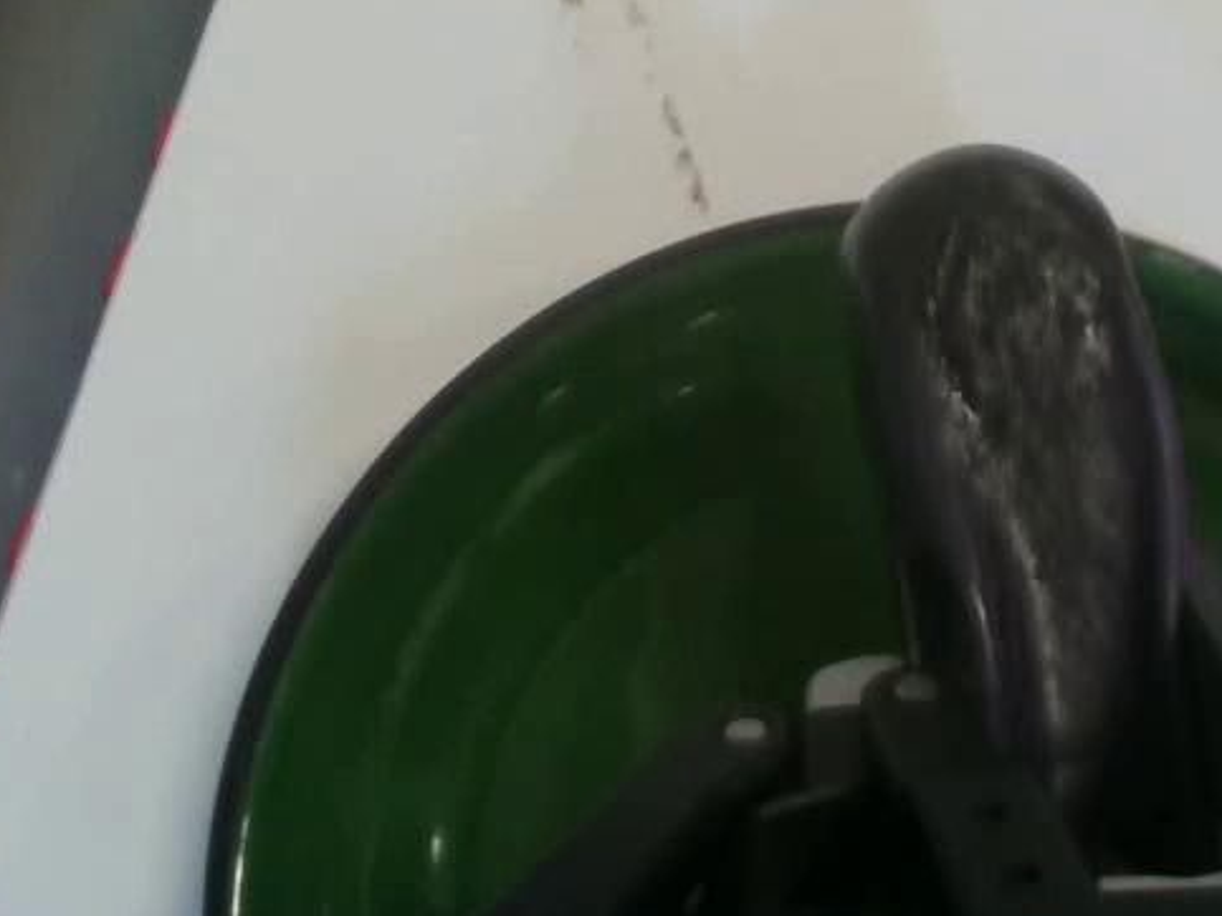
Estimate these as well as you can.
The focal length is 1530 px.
Given the eggplant at pixel column 1030, row 451 and the green plate at pixel column 550, row 606, return the one farther from the camera.
green plate

What is the real-world size of the eggplant at pixel column 1030, row 451 at its longest, in cm? Just the number.
8

I'm curious how wide the eggplant at pixel column 1030, row 451 is. Measure in cm. Just the number.
3

